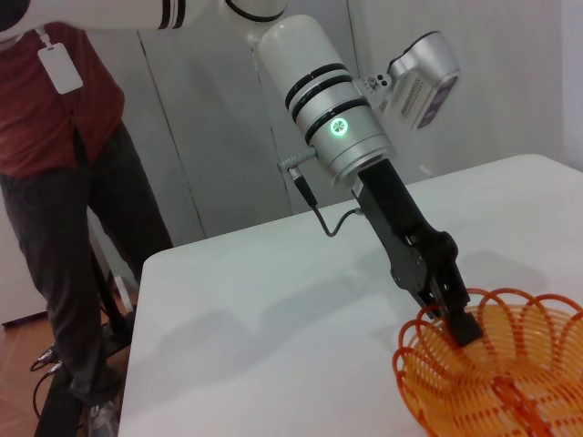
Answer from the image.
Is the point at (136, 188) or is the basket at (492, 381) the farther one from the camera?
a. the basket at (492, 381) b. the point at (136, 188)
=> b.
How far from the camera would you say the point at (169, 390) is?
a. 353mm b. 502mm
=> b.
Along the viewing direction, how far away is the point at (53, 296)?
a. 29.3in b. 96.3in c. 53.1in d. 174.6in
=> c.
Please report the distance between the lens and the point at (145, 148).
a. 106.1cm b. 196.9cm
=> b.
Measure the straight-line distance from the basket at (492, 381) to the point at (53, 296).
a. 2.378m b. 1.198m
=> b.
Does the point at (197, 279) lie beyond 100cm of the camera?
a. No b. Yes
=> a.
